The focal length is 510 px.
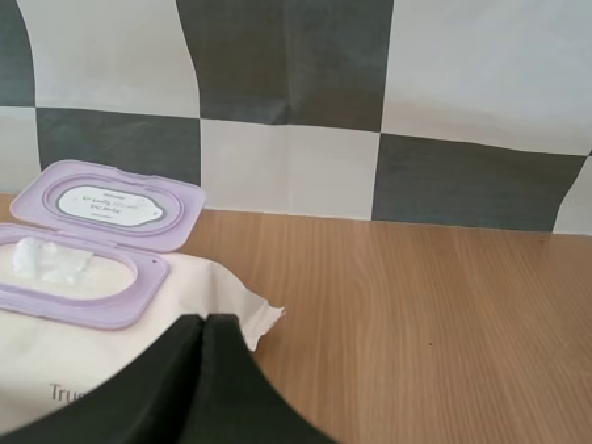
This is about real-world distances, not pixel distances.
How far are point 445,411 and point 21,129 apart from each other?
0.418 metres

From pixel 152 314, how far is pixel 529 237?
343 millimetres

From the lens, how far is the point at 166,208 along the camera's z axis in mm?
316

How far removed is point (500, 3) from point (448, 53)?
0.045 m

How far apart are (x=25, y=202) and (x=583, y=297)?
386 millimetres

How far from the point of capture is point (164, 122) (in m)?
0.441

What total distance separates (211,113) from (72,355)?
0.858 feet

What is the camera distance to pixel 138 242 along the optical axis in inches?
11.22

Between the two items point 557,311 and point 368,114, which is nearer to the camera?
point 557,311

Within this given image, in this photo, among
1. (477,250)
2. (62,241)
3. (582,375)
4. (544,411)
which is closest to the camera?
(62,241)

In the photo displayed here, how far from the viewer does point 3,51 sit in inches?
16.52

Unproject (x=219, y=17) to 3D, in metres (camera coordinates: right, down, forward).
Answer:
(-0.056, -0.151, 0.365)

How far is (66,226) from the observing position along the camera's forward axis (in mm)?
288

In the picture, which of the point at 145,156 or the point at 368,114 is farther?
the point at 145,156

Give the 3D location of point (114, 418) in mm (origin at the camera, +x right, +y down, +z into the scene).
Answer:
(-23, 25, 66)

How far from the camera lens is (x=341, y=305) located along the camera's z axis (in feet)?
1.186

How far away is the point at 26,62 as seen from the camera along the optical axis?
1.393 ft

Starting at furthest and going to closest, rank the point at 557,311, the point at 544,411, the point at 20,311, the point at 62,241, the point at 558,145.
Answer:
the point at 558,145
the point at 557,311
the point at 544,411
the point at 62,241
the point at 20,311

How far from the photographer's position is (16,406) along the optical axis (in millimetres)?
225

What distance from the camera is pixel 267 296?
0.366 m

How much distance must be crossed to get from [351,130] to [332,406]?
22.5 centimetres

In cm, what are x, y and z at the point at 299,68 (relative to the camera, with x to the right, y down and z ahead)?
(0.3, -11.8, 38.7)
